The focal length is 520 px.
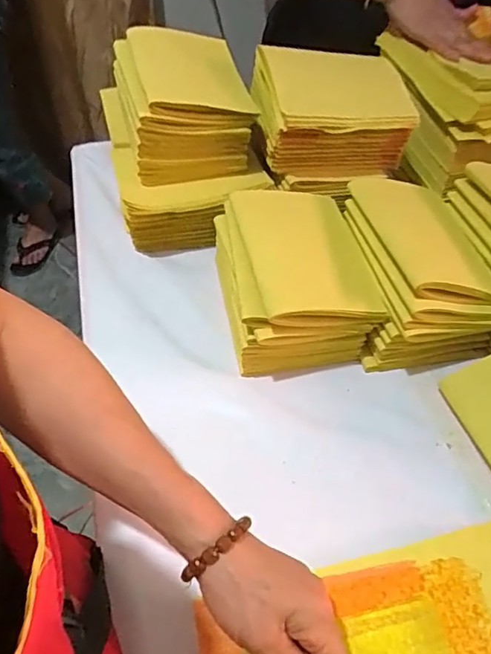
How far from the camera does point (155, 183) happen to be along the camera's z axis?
0.58 m

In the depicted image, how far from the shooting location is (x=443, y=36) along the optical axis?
64.1 centimetres

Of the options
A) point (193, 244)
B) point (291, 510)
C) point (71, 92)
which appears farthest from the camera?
point (71, 92)

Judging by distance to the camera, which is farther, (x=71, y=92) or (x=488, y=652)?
(x=71, y=92)

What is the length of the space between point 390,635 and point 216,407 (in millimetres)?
220

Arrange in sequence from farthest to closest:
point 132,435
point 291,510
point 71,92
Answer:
point 71,92 → point 291,510 → point 132,435

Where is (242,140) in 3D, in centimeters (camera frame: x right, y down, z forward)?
(-0.4, -20.4, 56.7)

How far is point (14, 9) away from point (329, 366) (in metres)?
1.58

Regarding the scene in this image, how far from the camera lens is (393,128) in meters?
0.56

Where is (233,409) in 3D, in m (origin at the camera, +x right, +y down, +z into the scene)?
(-0.011, 0.074, 0.471)

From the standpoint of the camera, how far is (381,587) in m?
0.36

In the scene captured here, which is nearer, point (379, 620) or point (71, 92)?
point (379, 620)

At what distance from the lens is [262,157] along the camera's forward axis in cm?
59.0

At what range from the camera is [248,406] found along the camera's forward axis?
0.47 metres

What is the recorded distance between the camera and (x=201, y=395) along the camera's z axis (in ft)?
1.57

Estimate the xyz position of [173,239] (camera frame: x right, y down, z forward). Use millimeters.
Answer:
(-82, -101, 598)

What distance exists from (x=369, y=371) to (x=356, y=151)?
251mm

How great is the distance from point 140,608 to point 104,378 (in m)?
0.18

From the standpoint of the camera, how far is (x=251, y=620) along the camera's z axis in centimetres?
28.3

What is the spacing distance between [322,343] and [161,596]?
24.5cm

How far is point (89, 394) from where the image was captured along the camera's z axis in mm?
323

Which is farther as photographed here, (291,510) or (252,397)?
(252,397)

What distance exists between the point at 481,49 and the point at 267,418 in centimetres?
54.1
